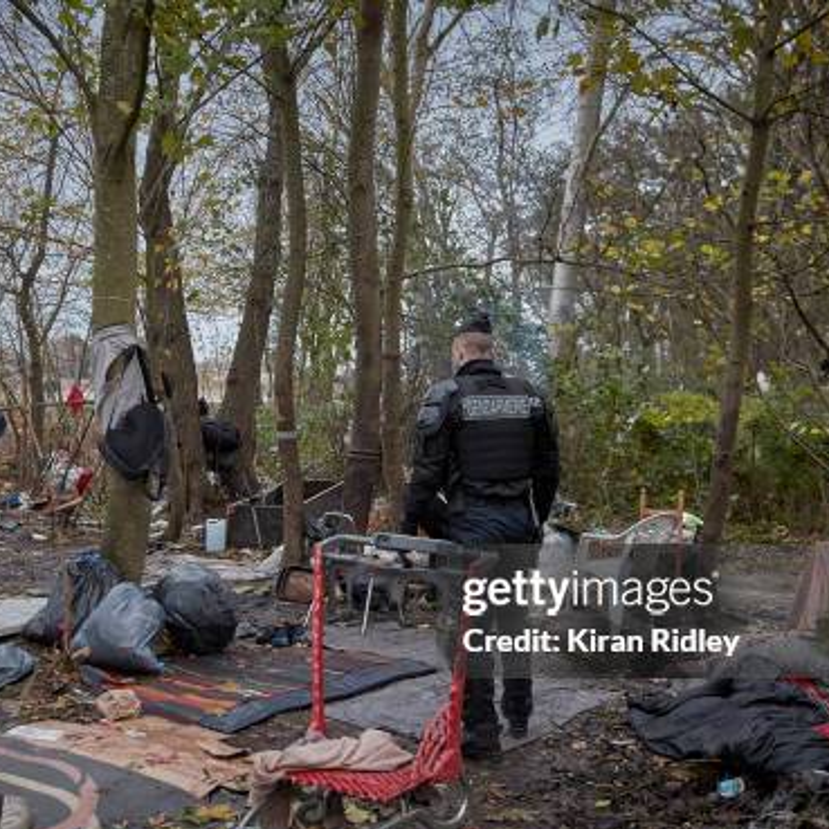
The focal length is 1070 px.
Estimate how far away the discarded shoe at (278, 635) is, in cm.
680.1
